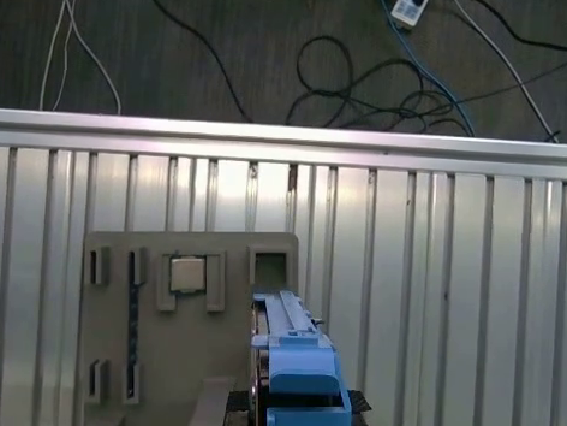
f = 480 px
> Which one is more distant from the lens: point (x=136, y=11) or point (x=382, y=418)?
point (x=136, y=11)
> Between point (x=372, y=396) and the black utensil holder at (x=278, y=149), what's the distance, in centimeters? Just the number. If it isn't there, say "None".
None
